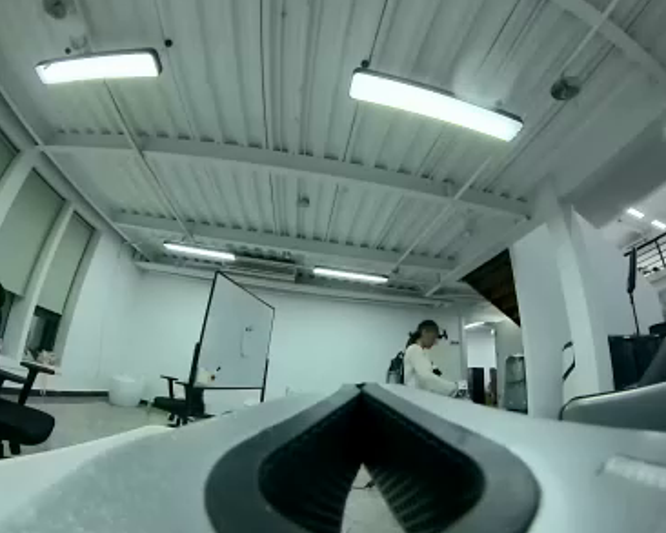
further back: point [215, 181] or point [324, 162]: point [215, 181]
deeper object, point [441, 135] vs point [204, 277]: point [204, 277]
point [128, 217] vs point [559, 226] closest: point [559, 226]
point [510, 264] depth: 3.51 meters
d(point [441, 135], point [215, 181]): 2.41 meters
